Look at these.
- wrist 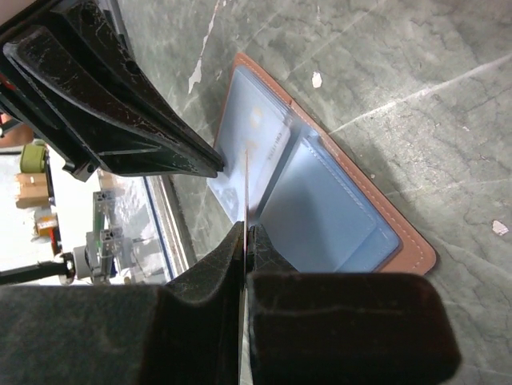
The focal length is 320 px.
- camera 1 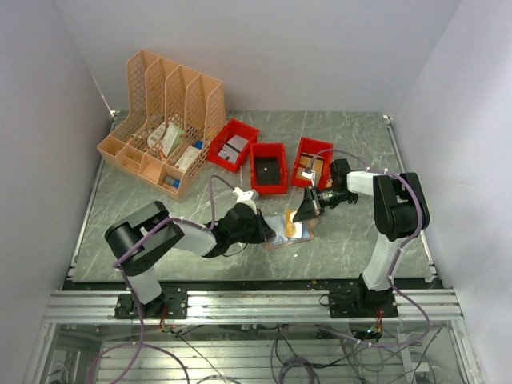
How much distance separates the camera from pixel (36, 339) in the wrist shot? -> 3.0cm.
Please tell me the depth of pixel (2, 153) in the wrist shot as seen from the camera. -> 296.3cm.
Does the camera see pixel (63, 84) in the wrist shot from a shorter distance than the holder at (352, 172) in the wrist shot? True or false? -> False.
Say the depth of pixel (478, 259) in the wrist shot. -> 10.2cm.
